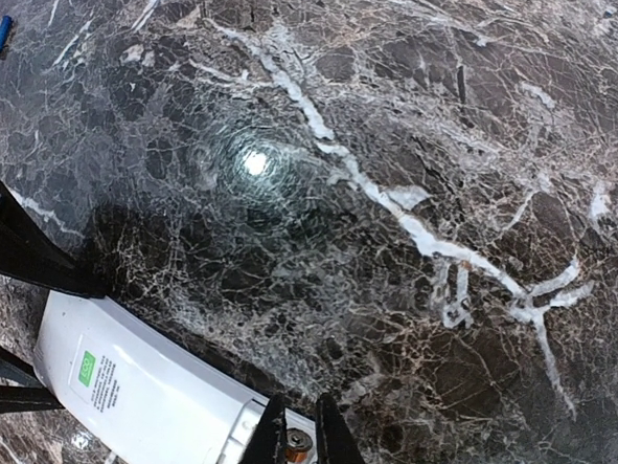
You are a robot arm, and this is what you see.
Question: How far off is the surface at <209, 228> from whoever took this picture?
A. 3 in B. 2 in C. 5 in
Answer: C

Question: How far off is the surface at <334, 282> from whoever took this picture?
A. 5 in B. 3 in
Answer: A

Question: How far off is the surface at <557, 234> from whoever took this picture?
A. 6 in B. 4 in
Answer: B

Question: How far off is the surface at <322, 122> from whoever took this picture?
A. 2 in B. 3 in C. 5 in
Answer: C

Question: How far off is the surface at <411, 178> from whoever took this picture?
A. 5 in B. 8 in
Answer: A

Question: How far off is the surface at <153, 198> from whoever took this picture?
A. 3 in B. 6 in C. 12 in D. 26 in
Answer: B

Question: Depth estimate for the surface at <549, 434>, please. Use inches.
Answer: 4 in.

